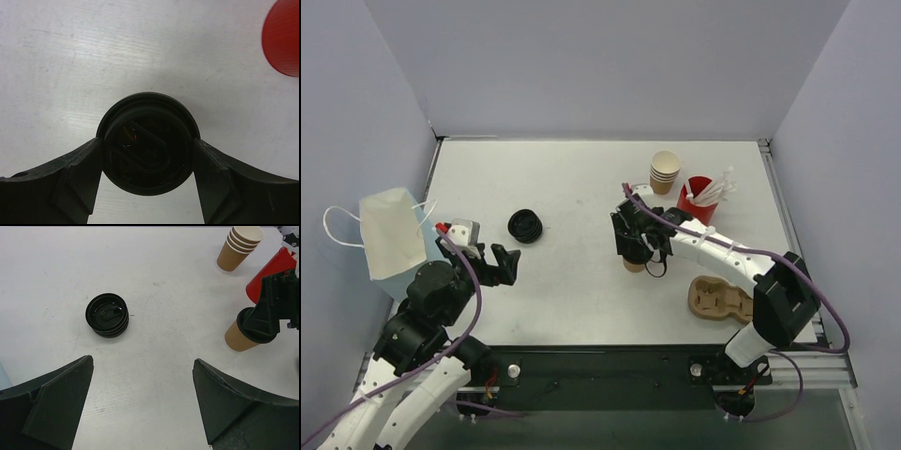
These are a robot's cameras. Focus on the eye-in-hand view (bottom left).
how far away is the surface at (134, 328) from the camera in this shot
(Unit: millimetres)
Maybe 449 mm.

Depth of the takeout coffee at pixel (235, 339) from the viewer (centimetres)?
It's 42.9 cm away.

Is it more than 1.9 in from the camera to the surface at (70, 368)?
yep

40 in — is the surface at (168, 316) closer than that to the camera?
yep

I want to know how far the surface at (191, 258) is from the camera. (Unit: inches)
It's roughly 23.6 in from the lens.

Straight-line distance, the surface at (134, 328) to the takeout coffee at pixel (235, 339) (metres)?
That's roughly 0.243 m.

